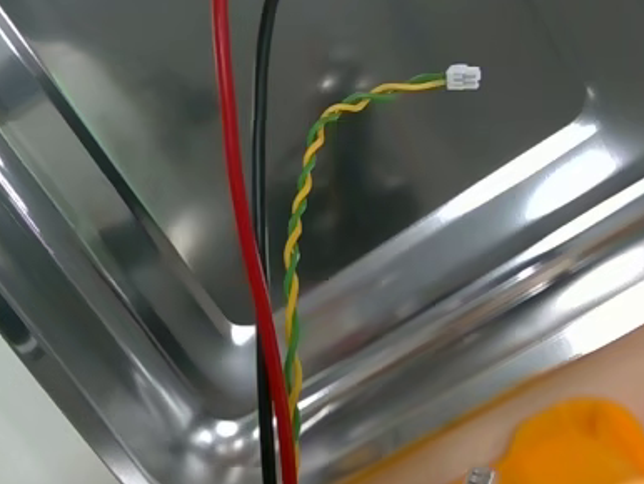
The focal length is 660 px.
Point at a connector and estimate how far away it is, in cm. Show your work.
Position in the image: (466, 80)
Endpoints: (446, 77), (481, 77)
Size in pixels = 481 - 446 = 35 px
Physical size ≈ 1.1 cm
Distance from the camera = focal length × physical size / size in pixels = 660 × 1.1 / 35 = 20.7 cm
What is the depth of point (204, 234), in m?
0.23
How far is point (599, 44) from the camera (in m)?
0.21
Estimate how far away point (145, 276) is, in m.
0.24
